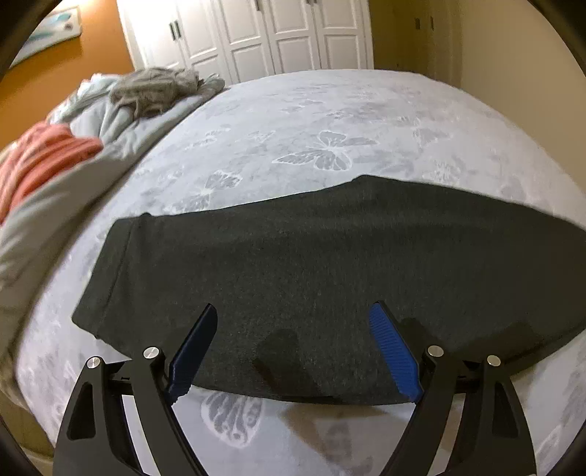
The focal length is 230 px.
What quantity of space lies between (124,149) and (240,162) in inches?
18.08

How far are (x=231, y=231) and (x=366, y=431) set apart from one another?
19.9cm

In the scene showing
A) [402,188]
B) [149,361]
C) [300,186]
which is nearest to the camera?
[149,361]

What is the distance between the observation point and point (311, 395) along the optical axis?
120 millimetres

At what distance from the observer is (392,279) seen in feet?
0.542

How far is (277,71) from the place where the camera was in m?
1.584

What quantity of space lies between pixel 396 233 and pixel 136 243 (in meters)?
0.262

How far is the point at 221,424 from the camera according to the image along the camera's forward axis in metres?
0.114

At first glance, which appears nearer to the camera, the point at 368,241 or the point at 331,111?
the point at 368,241

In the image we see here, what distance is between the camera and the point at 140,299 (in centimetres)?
16.6

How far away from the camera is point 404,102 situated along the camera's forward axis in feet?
1.595

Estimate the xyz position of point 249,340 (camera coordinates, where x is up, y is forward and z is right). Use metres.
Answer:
(-0.067, 0.149, -0.032)

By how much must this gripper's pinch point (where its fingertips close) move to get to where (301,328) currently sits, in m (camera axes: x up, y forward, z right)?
(-0.023, 0.020, 0.005)

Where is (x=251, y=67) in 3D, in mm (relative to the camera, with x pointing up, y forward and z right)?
(1610, 1549, -387)

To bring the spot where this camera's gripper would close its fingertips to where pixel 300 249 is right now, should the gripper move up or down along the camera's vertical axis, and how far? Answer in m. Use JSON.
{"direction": "up", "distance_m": 0.032}

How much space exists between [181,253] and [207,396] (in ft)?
0.420

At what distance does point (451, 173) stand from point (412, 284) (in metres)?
0.206

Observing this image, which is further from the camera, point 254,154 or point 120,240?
point 254,154

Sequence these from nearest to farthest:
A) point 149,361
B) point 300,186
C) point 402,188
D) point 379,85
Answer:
point 149,361 < point 402,188 < point 300,186 < point 379,85

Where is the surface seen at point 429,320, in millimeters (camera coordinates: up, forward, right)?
(-54, 138, 98)

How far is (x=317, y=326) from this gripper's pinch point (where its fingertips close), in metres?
0.033

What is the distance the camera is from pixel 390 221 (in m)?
0.203

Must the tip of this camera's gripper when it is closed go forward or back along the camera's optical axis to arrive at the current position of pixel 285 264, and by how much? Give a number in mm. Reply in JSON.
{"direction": "forward", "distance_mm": 58}

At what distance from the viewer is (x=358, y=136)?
1.147ft

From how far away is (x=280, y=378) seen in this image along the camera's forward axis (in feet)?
0.424

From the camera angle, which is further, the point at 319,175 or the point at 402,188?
the point at 319,175

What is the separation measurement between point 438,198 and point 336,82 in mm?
774
